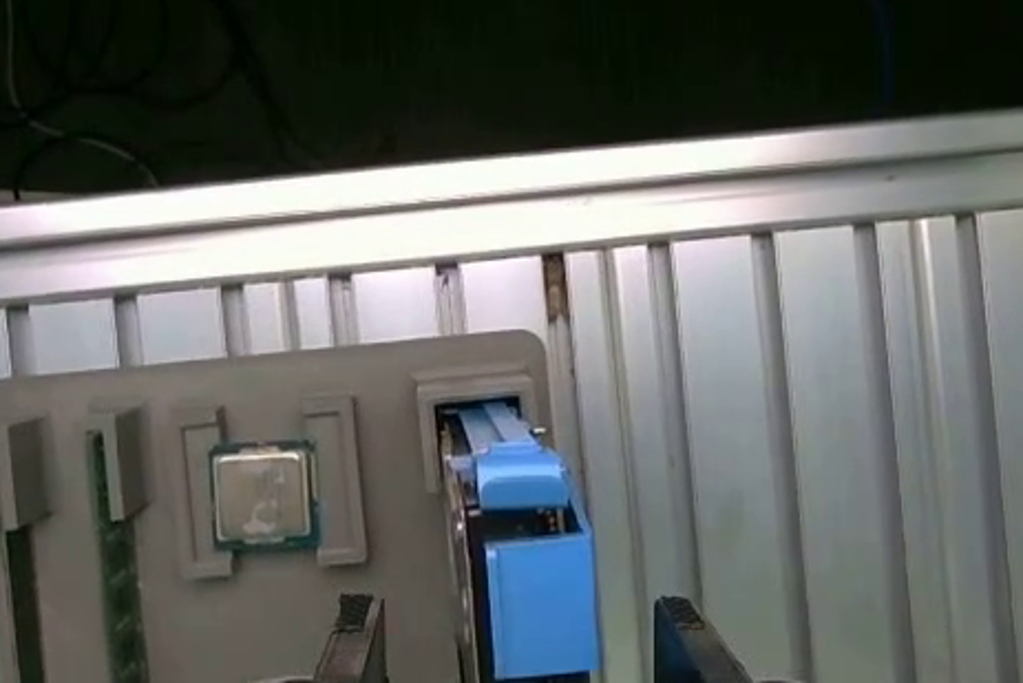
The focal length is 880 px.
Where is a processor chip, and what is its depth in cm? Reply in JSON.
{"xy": [261, 480], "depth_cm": 30.1}
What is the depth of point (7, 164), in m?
1.143
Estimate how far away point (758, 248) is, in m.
0.328
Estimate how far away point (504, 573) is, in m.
0.165
